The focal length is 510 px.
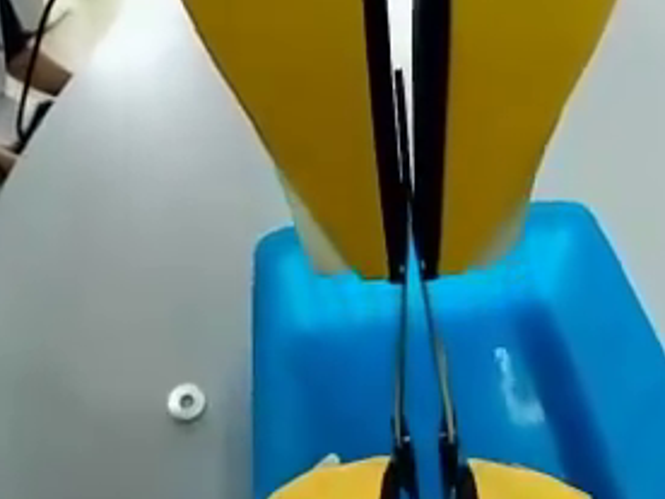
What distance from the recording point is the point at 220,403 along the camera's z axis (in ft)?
0.625

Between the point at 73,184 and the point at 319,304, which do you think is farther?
the point at 73,184

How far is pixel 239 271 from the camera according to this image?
0.236 metres

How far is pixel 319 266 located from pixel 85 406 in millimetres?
177

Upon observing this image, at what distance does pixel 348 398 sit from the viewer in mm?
184

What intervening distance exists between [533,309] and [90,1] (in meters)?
3.716

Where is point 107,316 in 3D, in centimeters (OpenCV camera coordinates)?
(-10.8, 3.2, 22.4)

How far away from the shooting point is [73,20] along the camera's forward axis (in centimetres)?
270.6

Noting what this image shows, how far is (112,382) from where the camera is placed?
0.200 metres

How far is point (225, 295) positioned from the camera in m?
0.227

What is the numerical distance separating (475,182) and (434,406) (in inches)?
5.47

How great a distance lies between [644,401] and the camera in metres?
0.130

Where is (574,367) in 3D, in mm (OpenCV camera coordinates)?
(90, 46, 173)

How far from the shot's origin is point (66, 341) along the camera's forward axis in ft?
0.709

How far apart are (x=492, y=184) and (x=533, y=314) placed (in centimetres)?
15.7

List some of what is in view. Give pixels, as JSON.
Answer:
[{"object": "thin tweezers", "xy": [439, 365]}]

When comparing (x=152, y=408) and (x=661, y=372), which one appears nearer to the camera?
(x=661, y=372)

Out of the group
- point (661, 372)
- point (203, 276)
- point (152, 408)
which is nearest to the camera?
point (661, 372)
